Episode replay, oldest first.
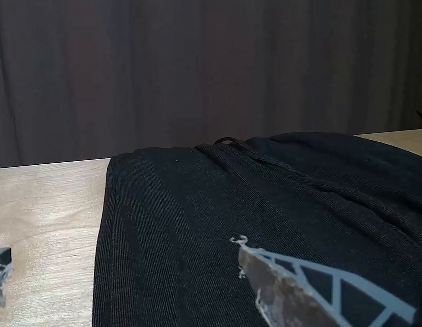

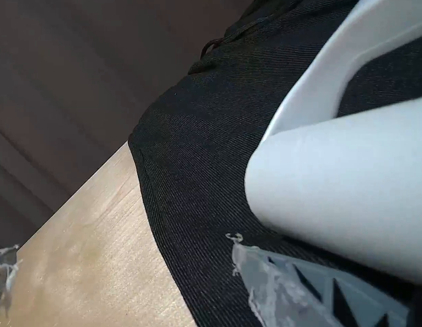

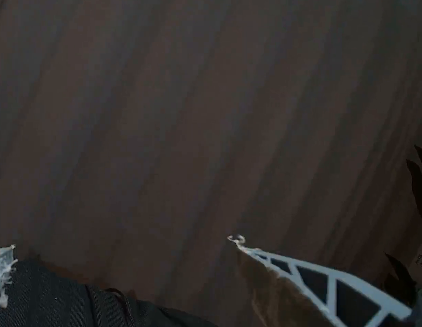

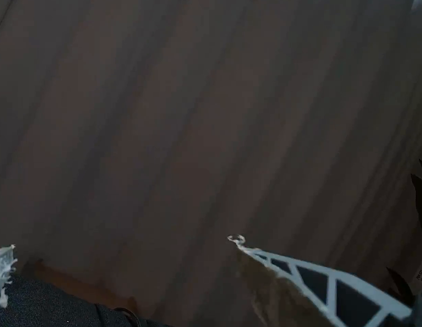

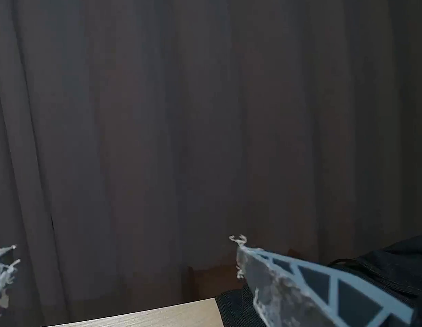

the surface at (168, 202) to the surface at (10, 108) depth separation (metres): 0.223
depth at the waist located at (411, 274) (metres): 0.406
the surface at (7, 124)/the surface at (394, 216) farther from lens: surface at (394, 216)
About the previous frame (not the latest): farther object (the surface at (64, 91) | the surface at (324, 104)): surface at (324, 104)
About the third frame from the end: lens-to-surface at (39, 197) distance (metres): 0.995
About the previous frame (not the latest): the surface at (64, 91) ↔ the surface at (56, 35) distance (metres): 0.169
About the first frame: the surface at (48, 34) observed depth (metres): 0.946
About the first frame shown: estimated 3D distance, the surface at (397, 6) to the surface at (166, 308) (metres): 1.407
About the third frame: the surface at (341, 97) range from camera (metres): 1.274
